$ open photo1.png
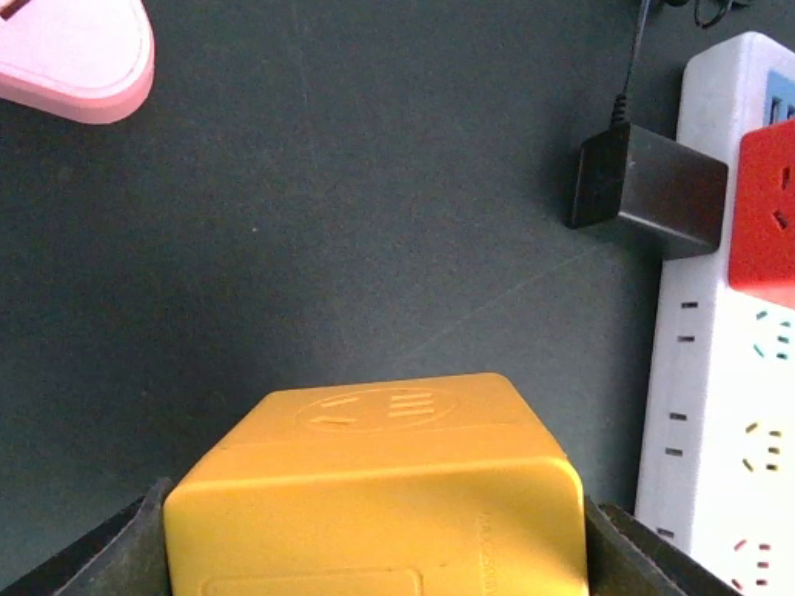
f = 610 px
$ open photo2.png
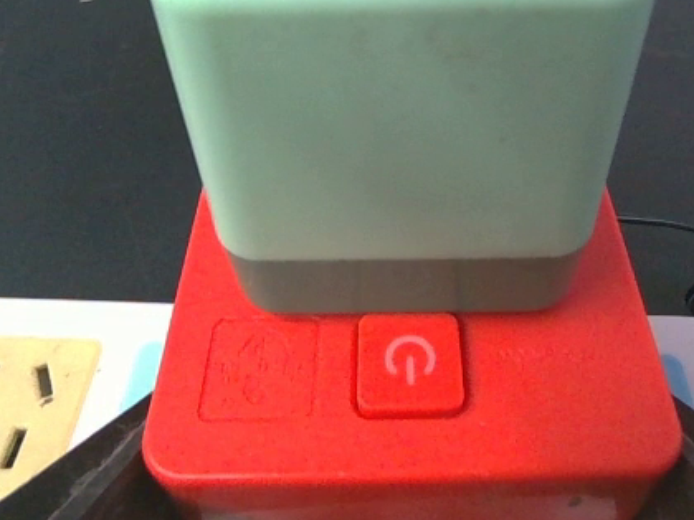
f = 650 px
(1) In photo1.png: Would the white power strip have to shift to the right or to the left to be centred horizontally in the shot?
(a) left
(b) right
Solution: (a) left
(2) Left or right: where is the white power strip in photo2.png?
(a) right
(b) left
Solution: (b) left
